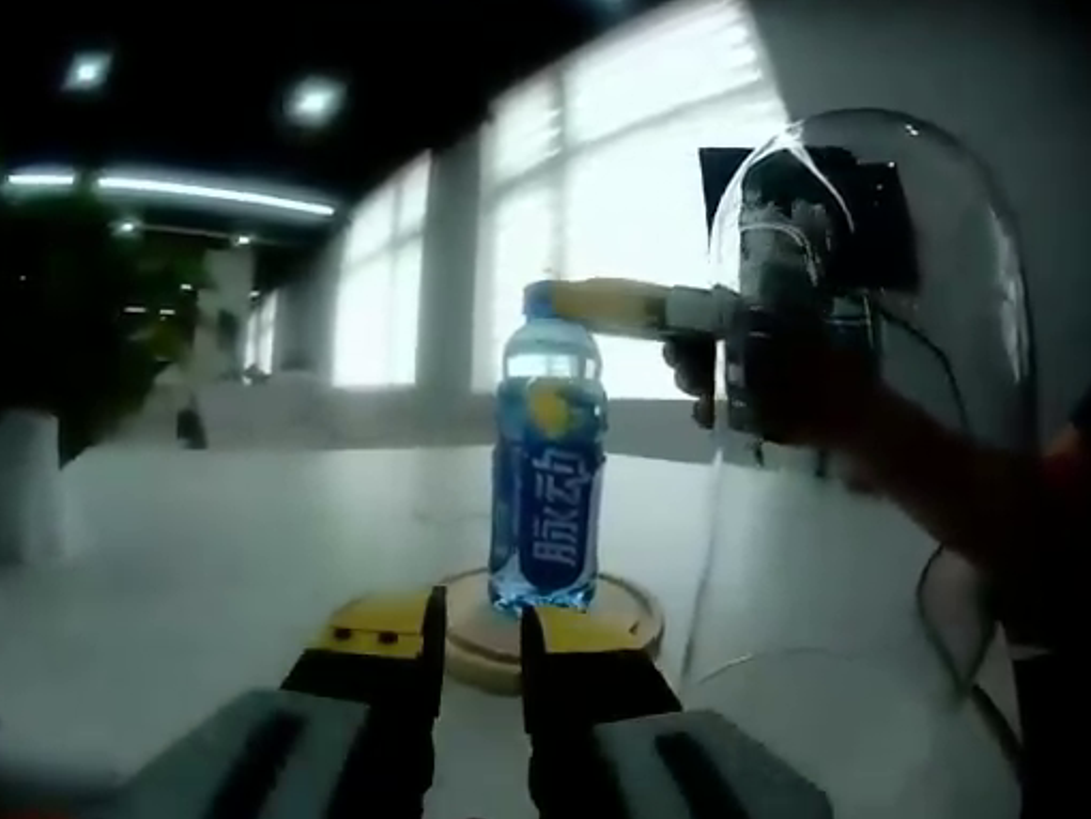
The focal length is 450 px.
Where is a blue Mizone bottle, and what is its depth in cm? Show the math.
Location: (552, 403)
Edges: (497, 446), (601, 450)
Size in the image = √((601 - 497)² + (450 - 446)²) = 104 px
Real size ≈ 6.1 cm
Distance = focal length × real size / size in the image = 450 × 6.1 / 104 = 26.4 cm
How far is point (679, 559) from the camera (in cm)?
40.2
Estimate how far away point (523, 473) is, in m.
0.253
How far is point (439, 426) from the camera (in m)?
2.659
